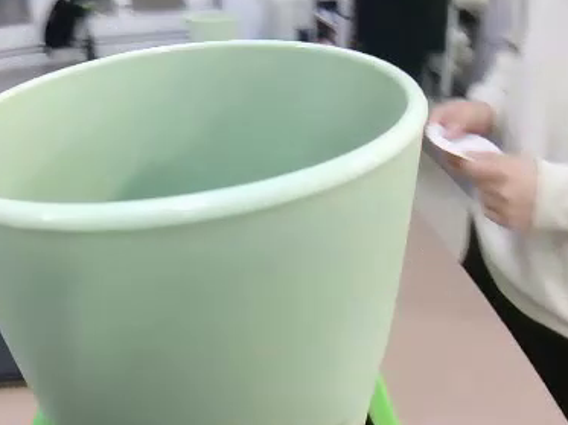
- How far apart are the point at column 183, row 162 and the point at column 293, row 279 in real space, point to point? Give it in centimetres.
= 7.0
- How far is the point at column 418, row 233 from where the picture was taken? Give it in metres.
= 0.632
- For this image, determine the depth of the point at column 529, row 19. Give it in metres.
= 0.623
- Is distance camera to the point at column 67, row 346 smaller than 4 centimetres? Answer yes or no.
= no
